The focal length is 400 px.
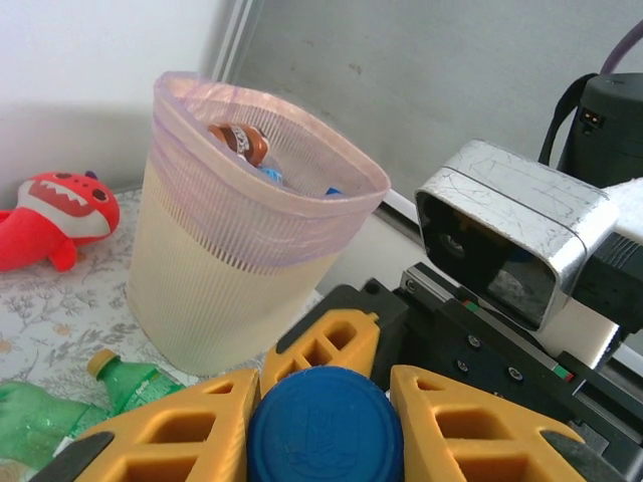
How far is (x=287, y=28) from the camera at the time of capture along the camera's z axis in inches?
29.58

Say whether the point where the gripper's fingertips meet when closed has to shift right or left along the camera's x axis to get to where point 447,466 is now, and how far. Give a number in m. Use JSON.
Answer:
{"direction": "right", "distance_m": 0.017}

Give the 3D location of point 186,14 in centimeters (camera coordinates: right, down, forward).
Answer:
(-22.7, -39.4, 68.0)

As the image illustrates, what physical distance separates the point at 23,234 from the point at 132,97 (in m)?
0.33

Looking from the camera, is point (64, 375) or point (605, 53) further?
point (605, 53)

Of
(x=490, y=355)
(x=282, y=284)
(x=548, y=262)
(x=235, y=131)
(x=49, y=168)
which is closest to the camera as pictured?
(x=548, y=262)

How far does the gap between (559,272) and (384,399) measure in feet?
0.16

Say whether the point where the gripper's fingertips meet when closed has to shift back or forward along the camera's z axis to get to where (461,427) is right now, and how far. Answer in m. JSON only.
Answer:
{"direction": "back", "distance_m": 0.022}

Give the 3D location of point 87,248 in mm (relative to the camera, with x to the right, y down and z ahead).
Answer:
(-344, 11, 589)

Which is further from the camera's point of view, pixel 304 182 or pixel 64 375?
pixel 304 182

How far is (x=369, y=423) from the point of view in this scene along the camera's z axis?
7.8cm

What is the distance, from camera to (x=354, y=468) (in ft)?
0.24

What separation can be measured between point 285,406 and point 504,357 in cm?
8.3

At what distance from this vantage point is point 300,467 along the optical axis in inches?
2.86

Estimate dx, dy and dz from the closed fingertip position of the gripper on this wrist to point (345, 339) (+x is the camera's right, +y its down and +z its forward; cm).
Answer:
(0.9, 0.2, 5.4)

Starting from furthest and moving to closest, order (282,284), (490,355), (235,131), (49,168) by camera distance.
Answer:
1. (49,168)
2. (235,131)
3. (282,284)
4. (490,355)

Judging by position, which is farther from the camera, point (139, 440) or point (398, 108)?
point (398, 108)

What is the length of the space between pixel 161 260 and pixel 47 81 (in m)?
0.35

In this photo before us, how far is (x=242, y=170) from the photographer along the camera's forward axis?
33.2 centimetres

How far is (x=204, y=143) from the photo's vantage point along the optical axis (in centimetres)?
34.7

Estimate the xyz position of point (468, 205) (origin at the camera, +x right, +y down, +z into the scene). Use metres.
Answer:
(0.039, -0.009, 0.101)

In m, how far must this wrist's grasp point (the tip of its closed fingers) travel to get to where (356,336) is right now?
0.05

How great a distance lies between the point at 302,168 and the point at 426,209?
48.1cm

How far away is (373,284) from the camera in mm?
157

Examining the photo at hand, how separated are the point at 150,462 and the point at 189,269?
0.37m

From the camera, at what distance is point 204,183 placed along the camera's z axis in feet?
1.19

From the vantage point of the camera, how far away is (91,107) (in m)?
0.64
